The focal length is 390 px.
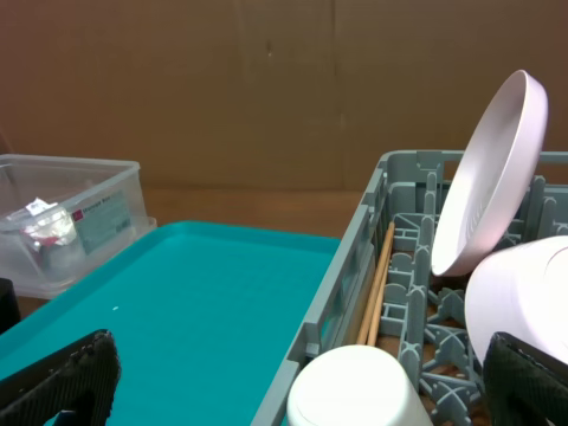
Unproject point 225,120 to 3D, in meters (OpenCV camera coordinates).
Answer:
(-0.098, -0.156, 0.649)

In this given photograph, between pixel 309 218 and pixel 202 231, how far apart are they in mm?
153

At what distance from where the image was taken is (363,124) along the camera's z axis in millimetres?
578

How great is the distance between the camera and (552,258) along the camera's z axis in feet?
0.714

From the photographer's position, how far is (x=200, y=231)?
1.777 ft

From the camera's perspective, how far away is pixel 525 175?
233 mm

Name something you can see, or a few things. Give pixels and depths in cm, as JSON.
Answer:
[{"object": "cup", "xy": [356, 385], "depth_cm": 16.9}, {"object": "chopsticks", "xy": [376, 290], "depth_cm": 35.7}]

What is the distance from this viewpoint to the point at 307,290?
1.325ft

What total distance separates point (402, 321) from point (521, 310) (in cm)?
14.1

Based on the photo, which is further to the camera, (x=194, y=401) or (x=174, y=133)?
(x=174, y=133)

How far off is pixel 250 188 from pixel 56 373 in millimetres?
623

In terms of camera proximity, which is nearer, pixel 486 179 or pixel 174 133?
pixel 486 179

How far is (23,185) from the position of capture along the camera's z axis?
66.1cm

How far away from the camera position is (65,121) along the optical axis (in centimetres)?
77.0

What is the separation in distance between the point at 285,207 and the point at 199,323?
0.265 metres

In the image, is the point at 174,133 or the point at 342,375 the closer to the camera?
the point at 342,375

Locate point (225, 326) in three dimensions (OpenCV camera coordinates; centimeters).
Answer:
(-5.6, 10.9, 37.2)

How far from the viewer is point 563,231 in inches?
15.76
